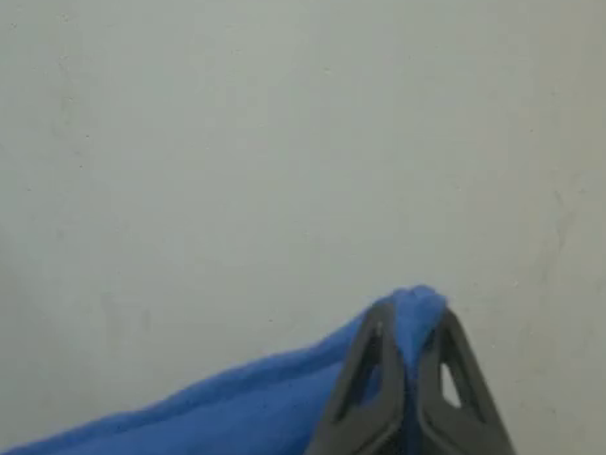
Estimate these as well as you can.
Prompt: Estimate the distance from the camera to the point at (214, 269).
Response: about 13.4 in

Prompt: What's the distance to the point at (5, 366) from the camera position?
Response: about 14.8 in

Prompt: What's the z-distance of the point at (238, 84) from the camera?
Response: about 12.1 in

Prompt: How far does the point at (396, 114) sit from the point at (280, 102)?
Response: about 2.1 in

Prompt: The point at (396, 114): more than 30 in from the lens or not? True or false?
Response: false

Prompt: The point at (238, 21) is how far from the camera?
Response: about 11.7 in

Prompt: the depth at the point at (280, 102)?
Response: about 12.0 in

